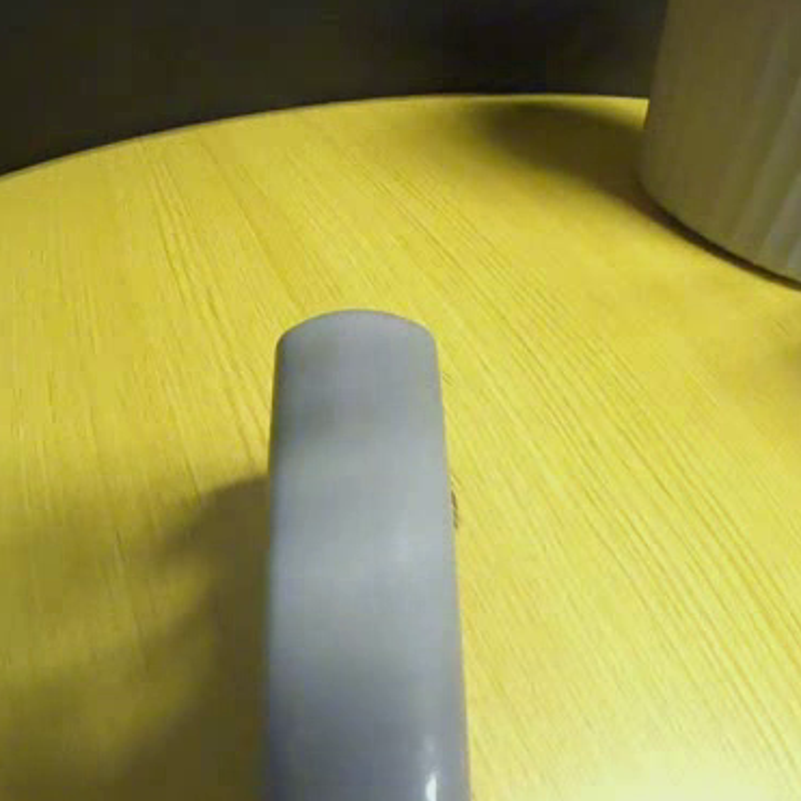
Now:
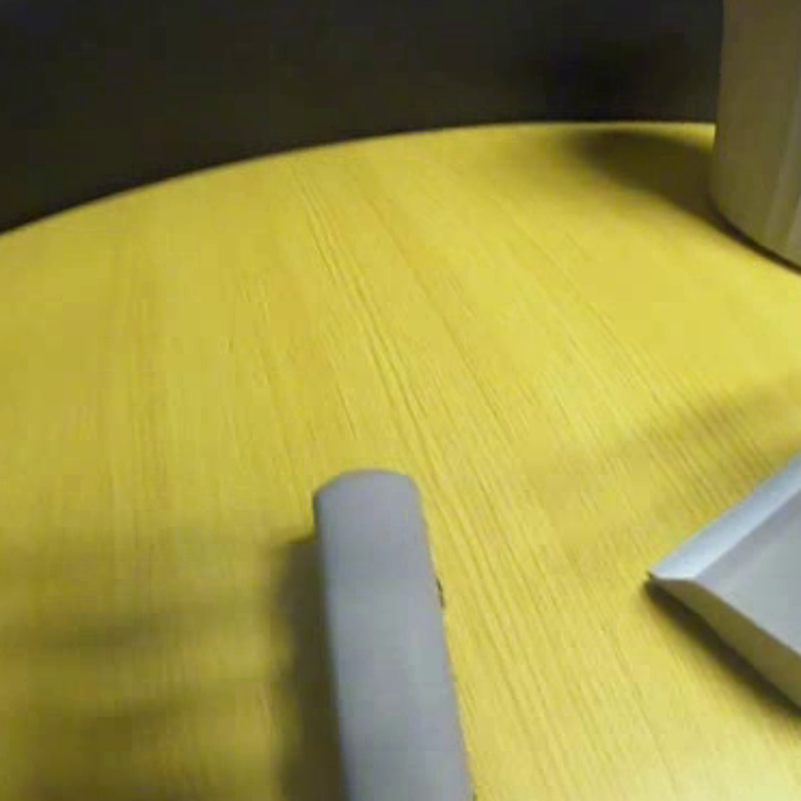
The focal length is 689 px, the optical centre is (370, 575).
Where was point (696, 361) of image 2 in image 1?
[632, 367]
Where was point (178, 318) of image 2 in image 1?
[1, 339]
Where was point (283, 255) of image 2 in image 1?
[129, 258]
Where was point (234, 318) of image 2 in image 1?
[66, 336]
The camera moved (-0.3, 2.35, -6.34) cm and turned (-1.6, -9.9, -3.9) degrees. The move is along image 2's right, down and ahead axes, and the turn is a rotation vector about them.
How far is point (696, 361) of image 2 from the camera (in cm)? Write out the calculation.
Same point in image 1: (632, 367)
Lens distortion: too large to triangulate
Estimated depth ≈ 29.0 cm
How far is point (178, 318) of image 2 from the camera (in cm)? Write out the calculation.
Same point in image 1: (1, 339)
Lens distortion: too large to triangulate
Estimated depth ≈ 33.6 cm
